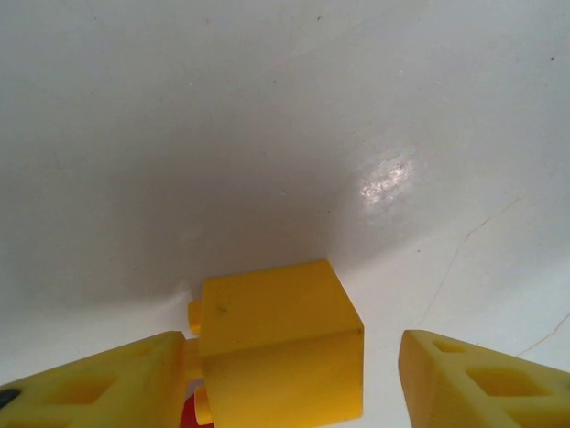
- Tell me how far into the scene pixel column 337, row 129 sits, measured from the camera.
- Estimated at 0.097 m.
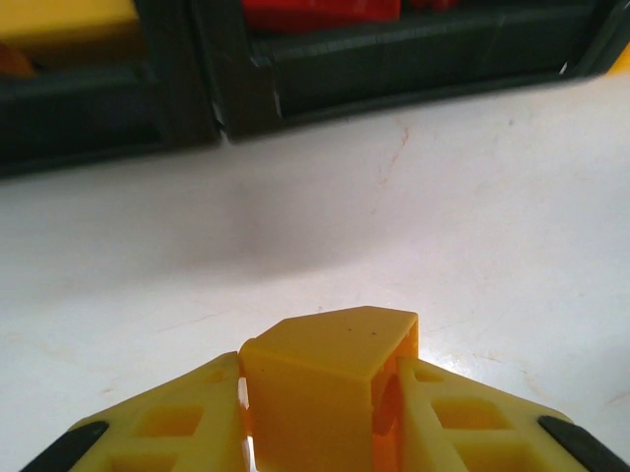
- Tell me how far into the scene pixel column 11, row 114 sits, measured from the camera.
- Estimated at 0.089 m.
